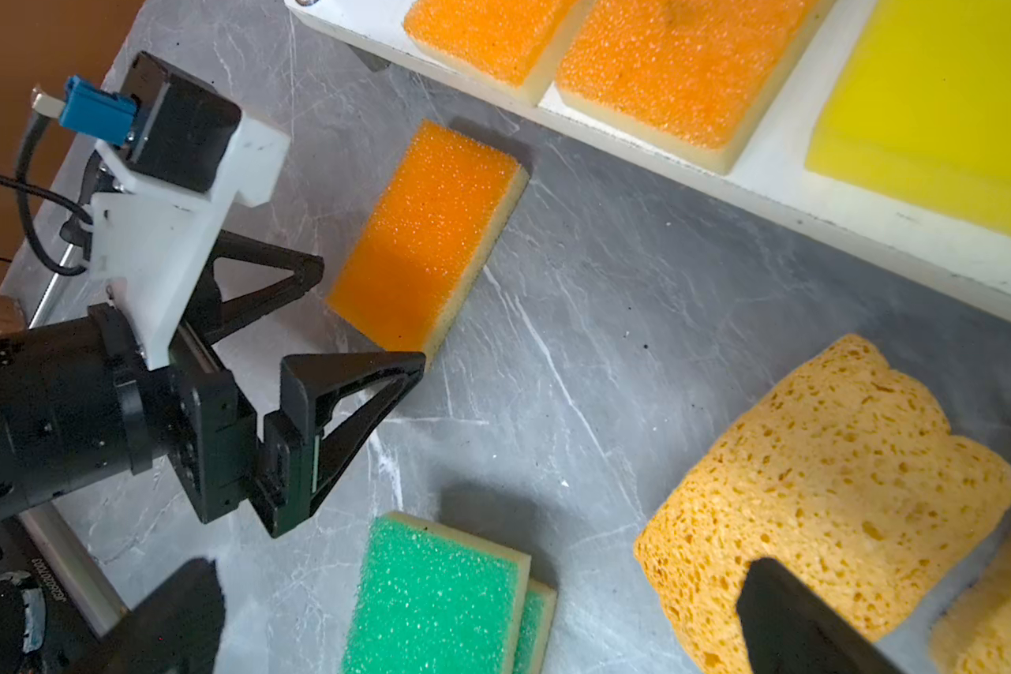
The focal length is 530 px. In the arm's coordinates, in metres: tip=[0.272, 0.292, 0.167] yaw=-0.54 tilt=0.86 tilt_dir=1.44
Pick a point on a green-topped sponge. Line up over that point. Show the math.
Green-topped sponge: at (539, 608)
Where the gripper would land: (632, 511)
Error right in the picture: about -0.038 m
Error up in the picture: about -0.034 m
Picture right, in the arm's axes = (cos(yaw), sin(yaw)) = (cos(-0.54), sin(-0.54)) = (0.858, -0.514)
Picture up, in the arm's axes = (-sin(yaw), cos(yaw)) = (0.514, 0.858)
Move = error right * picture right + error up * picture up = -0.038 * (0.858, -0.514) + (-0.034) * (0.514, 0.858) = (-0.050, -0.010) m
New position = tip + move = (0.272, 0.292) + (-0.050, -0.010) = (0.222, 0.282) m
Length of the move = sqrt((-0.050)^2 + (-0.010)^2) = 0.051 m
Already lined up (within 0.02 m)? 0.051 >= 0.02, so no
